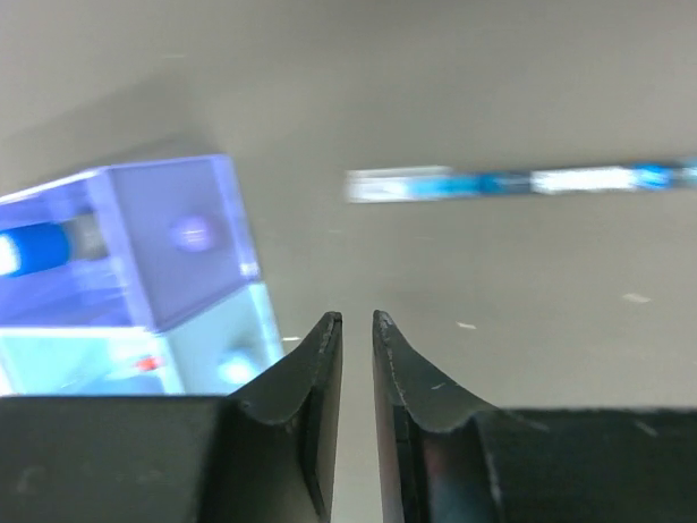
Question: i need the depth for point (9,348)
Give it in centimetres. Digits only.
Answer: 28.8

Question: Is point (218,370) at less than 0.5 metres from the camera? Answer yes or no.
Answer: Yes

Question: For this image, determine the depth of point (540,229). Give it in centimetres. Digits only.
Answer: 18.3

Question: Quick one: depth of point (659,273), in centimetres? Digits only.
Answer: 17.0

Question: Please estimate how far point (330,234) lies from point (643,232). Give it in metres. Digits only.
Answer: 0.137

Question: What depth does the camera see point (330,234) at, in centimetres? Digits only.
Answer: 22.8

